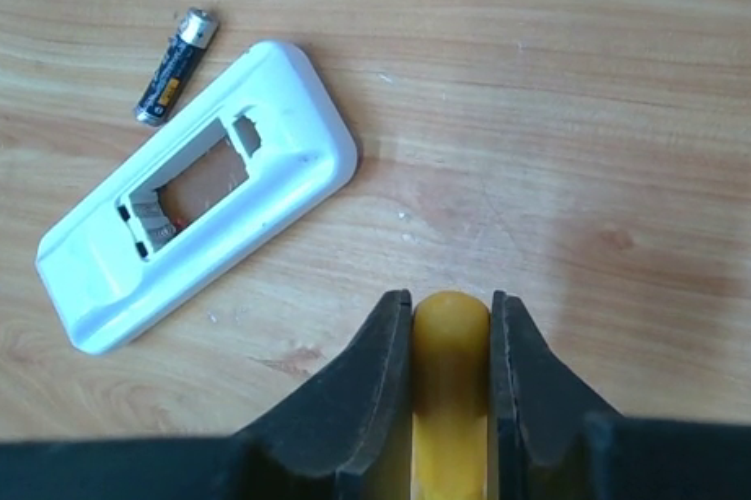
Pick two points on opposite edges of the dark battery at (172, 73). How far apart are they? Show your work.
Physical span ≈ 4.4 cm
Edge pixels: (146, 125), (205, 12)
Apparent span = √((205 − 146)² + (125 − 12)²) = 127 px
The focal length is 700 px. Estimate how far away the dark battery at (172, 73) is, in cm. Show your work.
Distance from the camera = focal length × physical span / apparent span = 700 × 4.4 / 127 = 24.3 cm
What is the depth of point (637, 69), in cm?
18.1
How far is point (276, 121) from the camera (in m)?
0.200
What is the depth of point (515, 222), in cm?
19.7
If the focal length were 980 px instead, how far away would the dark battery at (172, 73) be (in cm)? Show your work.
Distance from the camera = focal length × physical span / apparent span = 980 × 4.4 / 127 = 34.0 cm
